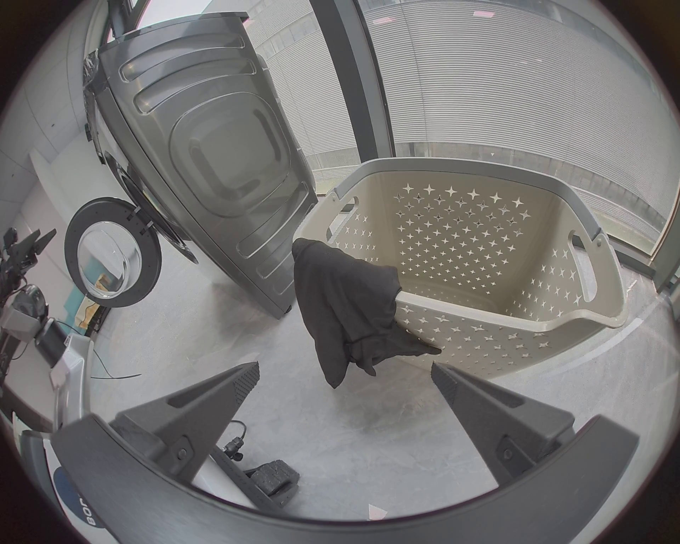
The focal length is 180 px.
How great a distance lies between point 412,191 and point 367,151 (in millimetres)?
303

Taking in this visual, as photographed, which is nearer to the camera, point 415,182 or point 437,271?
point 415,182

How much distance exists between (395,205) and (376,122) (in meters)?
0.33

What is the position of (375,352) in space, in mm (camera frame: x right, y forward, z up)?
(54, 268, -124)

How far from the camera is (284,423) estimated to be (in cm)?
37.6

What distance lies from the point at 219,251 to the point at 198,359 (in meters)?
0.54

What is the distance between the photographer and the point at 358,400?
37.5 centimetres

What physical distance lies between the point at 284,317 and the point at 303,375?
0.677 feet

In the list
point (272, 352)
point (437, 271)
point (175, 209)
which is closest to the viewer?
point (175, 209)

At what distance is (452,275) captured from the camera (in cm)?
42.9

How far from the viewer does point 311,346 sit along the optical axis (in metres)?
0.50

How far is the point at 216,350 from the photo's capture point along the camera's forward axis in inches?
22.74

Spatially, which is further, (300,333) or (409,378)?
(300,333)

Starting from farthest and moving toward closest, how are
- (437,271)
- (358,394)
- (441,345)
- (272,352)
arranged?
(272,352) → (437,271) → (358,394) → (441,345)

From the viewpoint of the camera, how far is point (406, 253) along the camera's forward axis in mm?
459

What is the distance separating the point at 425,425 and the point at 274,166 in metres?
0.71

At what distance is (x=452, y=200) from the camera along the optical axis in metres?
0.29

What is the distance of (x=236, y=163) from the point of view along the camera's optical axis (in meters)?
0.34

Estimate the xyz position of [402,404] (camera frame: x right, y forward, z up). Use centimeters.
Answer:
(13.8, 34.1, -29.5)

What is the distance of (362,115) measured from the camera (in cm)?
43.5

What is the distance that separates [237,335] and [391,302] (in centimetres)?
62.9

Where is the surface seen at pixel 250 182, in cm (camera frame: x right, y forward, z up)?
(-20.9, 38.0, 21.0)

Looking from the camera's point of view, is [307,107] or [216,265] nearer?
[216,265]
